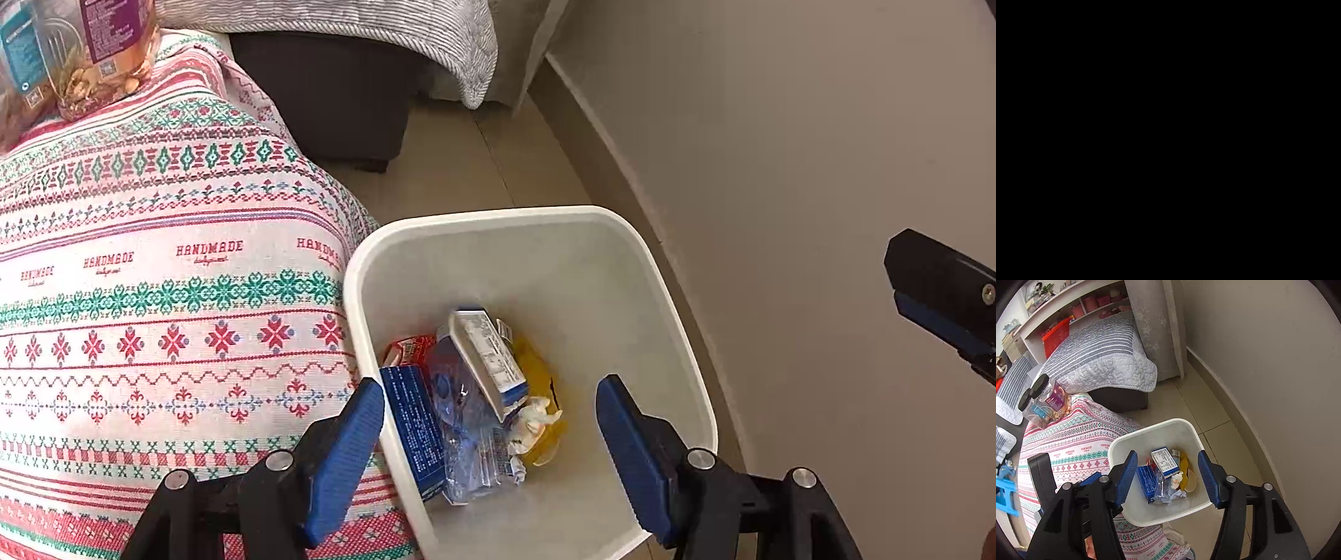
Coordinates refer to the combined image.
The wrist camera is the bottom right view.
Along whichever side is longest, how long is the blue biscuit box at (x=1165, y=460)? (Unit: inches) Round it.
4
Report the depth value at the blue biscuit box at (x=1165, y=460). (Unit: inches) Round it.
16
